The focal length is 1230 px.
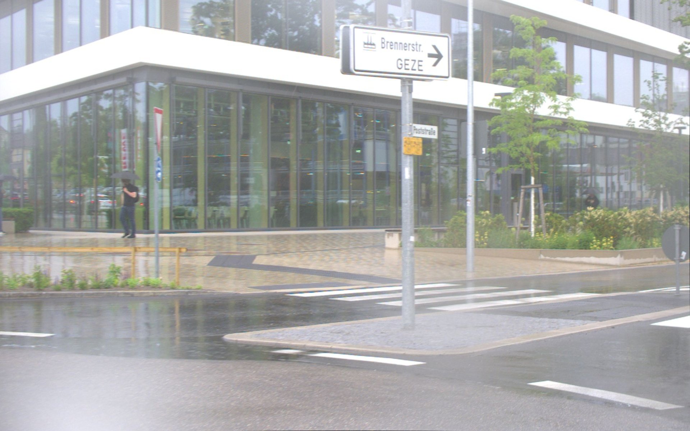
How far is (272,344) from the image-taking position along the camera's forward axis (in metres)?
13.4

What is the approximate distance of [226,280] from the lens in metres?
21.7

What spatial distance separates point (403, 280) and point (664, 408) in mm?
13930

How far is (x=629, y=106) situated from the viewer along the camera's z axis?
6341 centimetres

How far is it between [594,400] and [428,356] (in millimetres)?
2800

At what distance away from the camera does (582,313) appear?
55.5 ft

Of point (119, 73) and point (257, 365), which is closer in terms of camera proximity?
point (257, 365)

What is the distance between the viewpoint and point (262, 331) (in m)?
14.8

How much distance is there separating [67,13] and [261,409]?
37878 mm

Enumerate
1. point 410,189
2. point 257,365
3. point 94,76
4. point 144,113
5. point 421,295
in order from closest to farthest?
point 257,365
point 421,295
point 144,113
point 94,76
point 410,189

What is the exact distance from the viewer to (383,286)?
21613mm

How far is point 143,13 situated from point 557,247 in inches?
591

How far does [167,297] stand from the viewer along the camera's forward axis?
19.1 metres

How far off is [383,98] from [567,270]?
19701 millimetres

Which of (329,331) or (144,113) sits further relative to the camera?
(144,113)

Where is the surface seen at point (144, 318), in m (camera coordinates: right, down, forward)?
(-3.31, 1.77, 20.55)

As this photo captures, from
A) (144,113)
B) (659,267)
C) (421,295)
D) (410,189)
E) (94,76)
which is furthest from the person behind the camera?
(410,189)

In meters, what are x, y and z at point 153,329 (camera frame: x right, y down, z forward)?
(-3.15, 1.97, 20.56)

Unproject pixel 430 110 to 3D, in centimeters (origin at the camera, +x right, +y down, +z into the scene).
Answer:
(356, -404, 4979)

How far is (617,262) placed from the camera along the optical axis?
92.8 feet

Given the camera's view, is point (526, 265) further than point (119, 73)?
No

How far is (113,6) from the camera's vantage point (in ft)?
133

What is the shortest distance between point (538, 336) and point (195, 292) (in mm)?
7046
